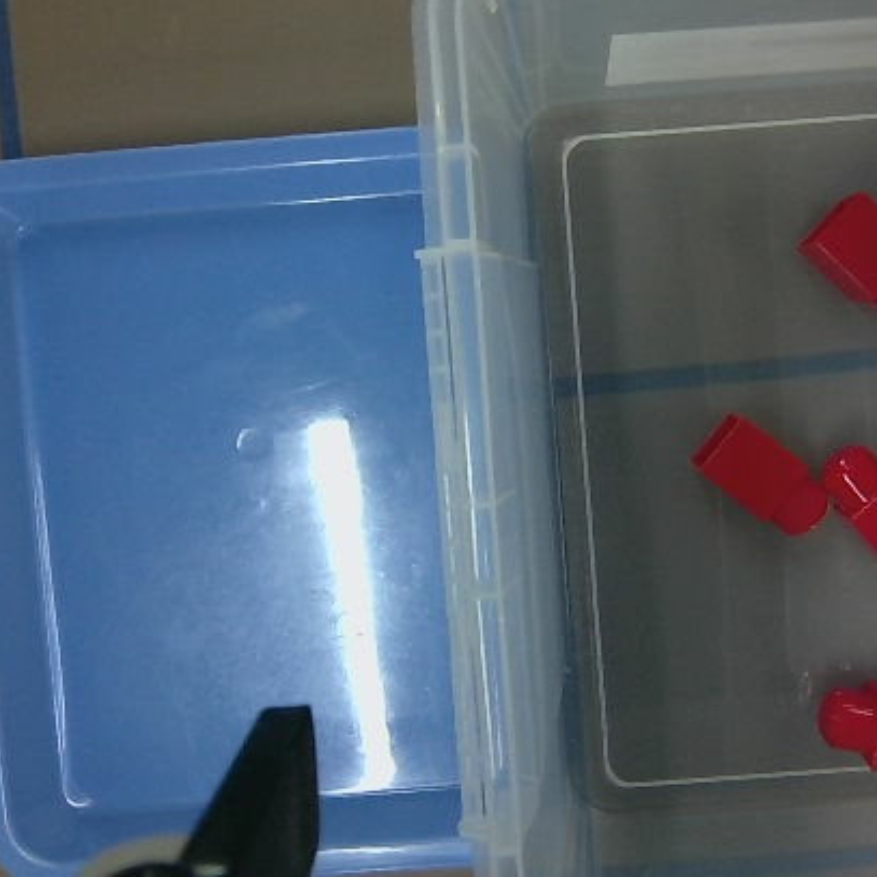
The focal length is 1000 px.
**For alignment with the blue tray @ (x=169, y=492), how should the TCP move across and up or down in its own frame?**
left by 18.9 cm / down by 3.8 cm

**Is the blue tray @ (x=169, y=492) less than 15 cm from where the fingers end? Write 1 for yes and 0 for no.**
0

